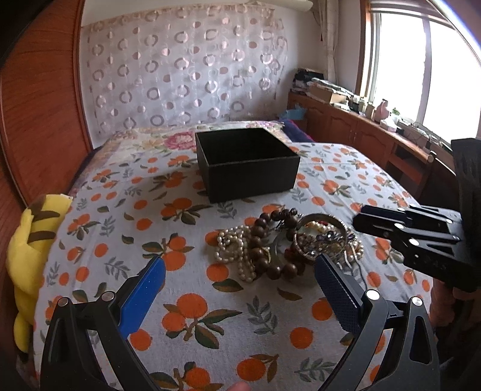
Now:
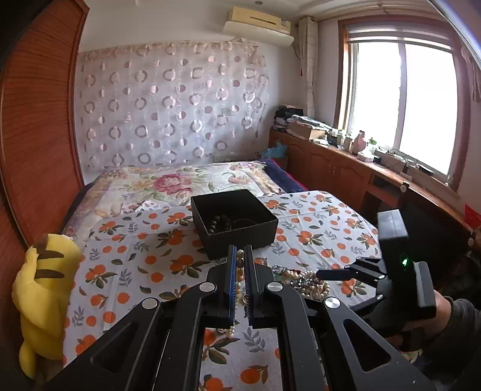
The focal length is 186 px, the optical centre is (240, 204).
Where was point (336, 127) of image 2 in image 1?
[358, 94]
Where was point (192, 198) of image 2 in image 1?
[197, 134]
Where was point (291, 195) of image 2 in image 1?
[312, 144]
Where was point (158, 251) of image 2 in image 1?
[151, 195]
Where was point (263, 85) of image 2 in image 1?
[281, 48]
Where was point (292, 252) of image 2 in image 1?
[316, 201]
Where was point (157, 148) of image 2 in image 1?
[170, 109]
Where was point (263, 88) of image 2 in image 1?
[281, 50]
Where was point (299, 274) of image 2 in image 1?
[327, 226]
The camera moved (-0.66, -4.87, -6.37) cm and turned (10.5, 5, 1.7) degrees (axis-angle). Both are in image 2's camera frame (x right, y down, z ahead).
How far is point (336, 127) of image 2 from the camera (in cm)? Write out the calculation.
In image 1: (358, 94)
Lens distortion: too large to triangulate
Depth ≈ 176.9 cm
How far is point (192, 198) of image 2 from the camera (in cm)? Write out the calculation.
In image 1: (197, 134)
Lens distortion: too large to triangulate
Depth ≈ 36.1 cm
